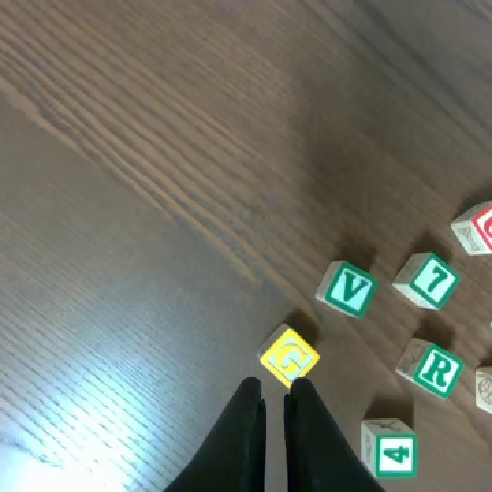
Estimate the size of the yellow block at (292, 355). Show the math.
Physical size ≈ 3.0 cm
Edges: (274, 375), (305, 342)
Size in the image = √((305 − 274)² + (375 − 342)²) = 45 px
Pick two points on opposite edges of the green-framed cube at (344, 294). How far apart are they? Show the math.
Physical size ≈ 3.2 cm
Edges: (337, 309), (358, 268)
Size in the image = √((358 − 337)² + (309 − 268)²) = 46 px
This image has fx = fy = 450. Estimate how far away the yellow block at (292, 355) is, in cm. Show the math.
Distance = focal length × physical size ÷ size in the image = 450 × 3.0 ÷ 45 = 30.0 cm
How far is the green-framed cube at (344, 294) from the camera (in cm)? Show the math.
Distance = focal length × physical size ÷ size in the image = 450 × 3.2 ÷ 46 = 31.3 cm
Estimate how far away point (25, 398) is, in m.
0.303
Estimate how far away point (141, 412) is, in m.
0.312
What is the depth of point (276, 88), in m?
0.337
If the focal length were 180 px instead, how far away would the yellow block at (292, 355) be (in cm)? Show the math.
Distance = focal length × physical size ÷ size in the image = 180 × 3.0 ÷ 45 = 12.0 cm
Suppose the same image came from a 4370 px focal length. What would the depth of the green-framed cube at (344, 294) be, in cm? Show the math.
Distance = focal length × physical size ÷ size in the image = 4370 × 3.2 ÷ 46 = 304.0 cm
